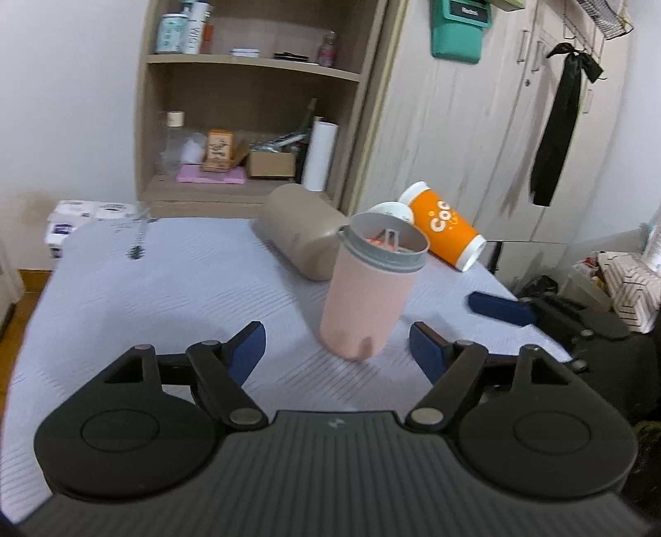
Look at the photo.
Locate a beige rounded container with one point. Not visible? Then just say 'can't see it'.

(302,231)

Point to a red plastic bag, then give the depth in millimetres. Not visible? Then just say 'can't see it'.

can't see it

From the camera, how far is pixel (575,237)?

1084 millimeters

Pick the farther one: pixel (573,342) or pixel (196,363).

pixel (573,342)

